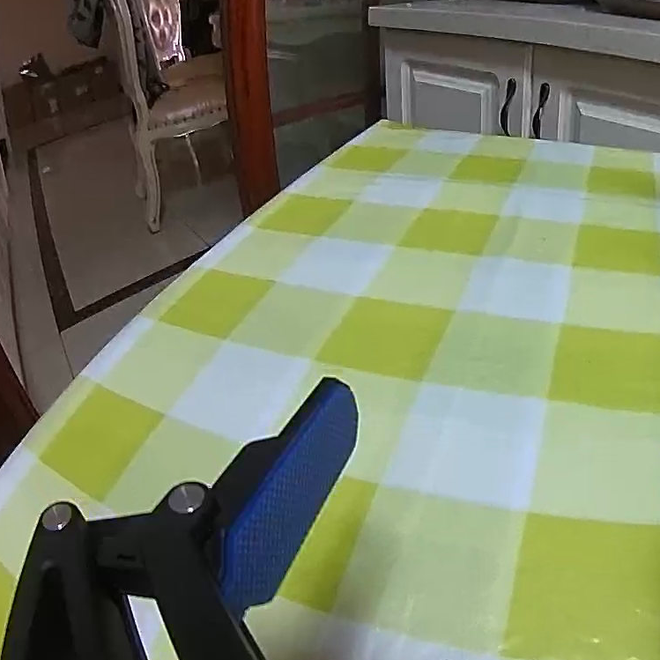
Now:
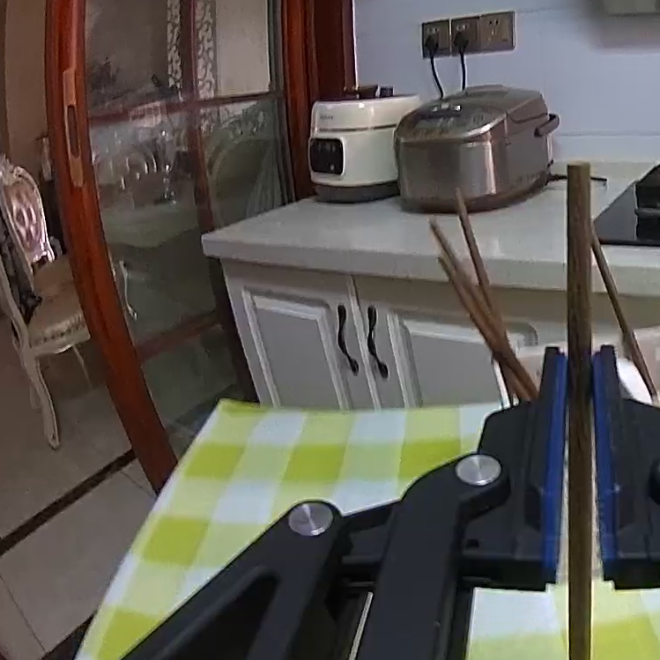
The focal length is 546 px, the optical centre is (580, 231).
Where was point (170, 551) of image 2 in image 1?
[297, 223]
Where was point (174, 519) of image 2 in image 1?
[310, 198]
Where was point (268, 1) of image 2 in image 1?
out of view
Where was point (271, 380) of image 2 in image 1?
hidden
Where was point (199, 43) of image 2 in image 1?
out of view
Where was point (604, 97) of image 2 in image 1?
out of view
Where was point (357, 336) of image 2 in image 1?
[522, 112]
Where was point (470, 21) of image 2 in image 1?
out of view
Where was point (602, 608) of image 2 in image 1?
out of view
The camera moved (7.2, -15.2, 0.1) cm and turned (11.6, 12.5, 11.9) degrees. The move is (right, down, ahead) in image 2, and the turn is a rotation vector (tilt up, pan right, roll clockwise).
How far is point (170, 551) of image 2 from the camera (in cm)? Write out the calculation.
Match in image 1: (297, 223)
Lens distortion: too large to triangulate
Depth ~ 28.9 cm
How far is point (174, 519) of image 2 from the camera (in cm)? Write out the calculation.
Match in image 1: (310, 198)
Lens distortion: too large to triangulate
Depth ~ 32.5 cm
